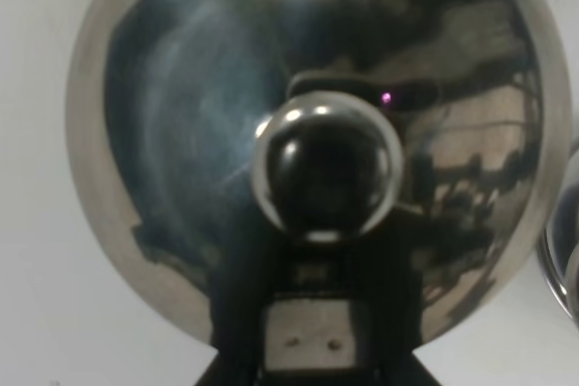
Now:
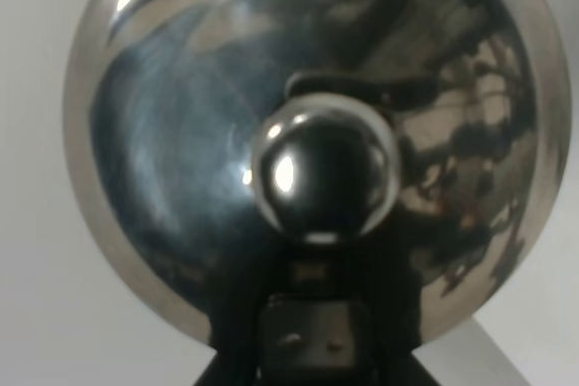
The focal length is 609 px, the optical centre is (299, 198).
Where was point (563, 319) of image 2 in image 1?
out of view
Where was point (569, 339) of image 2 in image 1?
out of view
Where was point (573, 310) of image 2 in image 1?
hidden
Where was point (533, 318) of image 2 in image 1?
out of view
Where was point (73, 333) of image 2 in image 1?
out of view
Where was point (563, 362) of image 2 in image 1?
out of view
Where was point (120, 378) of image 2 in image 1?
out of view
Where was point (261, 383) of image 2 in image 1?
on the gripper
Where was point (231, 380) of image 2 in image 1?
on the gripper
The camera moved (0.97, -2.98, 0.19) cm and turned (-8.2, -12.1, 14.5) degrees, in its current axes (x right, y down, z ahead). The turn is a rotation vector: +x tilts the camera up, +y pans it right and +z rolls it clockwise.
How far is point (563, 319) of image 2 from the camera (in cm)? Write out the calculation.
Same point in image 1: out of view, so can't triangulate
Depth by eye ≈ 30.1 cm
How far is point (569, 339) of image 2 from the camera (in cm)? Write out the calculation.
Same point in image 1: out of view, so can't triangulate
Depth by eye ≈ 30.9 cm
